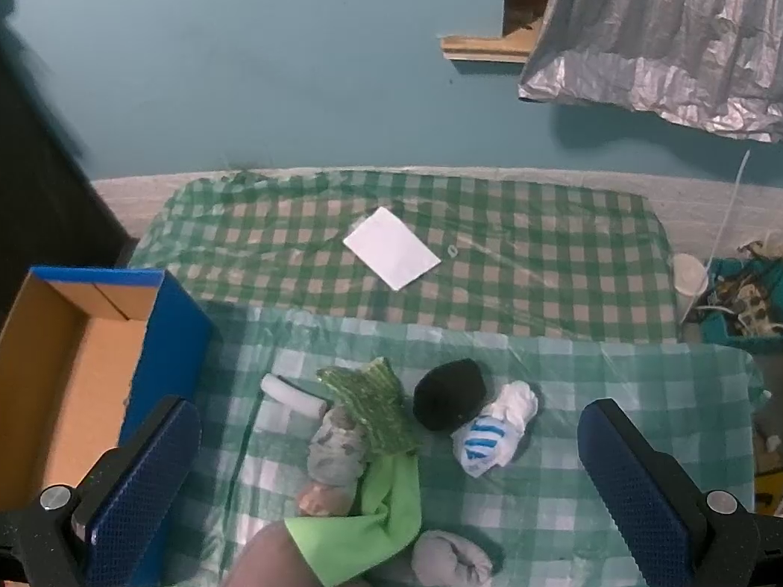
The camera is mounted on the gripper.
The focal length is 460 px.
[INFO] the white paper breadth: 11.2 centimeters.
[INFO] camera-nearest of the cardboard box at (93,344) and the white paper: The cardboard box.
